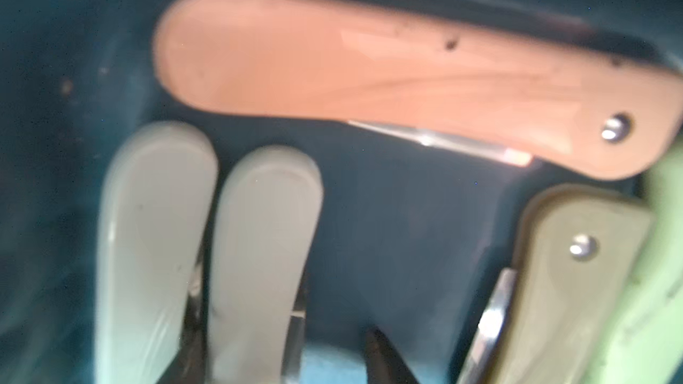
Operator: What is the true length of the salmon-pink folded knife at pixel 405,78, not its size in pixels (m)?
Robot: 0.099 metres
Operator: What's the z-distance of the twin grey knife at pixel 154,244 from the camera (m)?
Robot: 0.080 metres
